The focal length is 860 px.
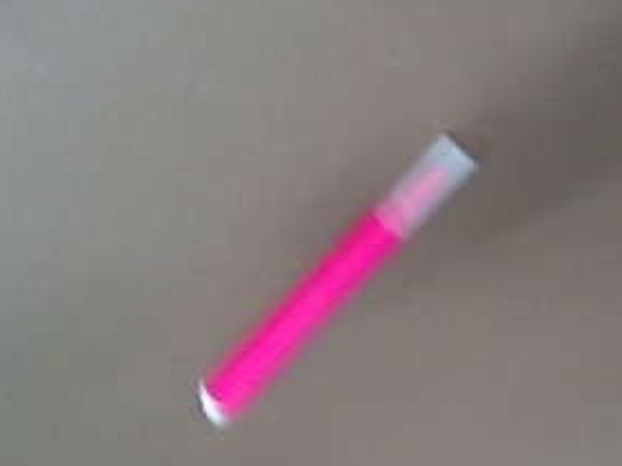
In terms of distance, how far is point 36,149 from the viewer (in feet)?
0.985

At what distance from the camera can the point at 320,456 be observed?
0.336 m

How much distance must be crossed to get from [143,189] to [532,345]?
0.495 ft

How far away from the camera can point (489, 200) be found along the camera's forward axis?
298 mm

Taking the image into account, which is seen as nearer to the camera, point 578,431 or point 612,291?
point 612,291

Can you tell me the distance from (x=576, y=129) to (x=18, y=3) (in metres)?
0.184

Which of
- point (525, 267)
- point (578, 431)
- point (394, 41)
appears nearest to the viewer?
point (394, 41)

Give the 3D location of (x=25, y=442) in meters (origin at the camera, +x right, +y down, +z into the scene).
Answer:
(-0.107, 0.080, 0.339)

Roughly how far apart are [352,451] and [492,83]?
5.96 inches

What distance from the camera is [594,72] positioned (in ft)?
0.924

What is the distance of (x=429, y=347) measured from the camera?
0.318 m

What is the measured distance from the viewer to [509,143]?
0.954 ft

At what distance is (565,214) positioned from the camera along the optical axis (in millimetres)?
298

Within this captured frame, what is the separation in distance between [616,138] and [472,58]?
0.190 feet

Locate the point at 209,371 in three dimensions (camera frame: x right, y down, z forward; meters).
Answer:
(-0.037, 0.052, 0.325)

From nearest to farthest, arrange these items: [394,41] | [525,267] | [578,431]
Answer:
[394,41]
[525,267]
[578,431]

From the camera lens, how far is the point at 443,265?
0.307m

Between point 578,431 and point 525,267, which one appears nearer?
point 525,267

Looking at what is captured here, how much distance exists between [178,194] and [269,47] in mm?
59

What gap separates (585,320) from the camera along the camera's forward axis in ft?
1.021

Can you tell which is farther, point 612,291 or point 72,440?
point 72,440

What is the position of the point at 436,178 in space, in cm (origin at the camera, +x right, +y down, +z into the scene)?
(4.4, -1.9, 29.5)

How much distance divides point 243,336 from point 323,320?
3.0 centimetres
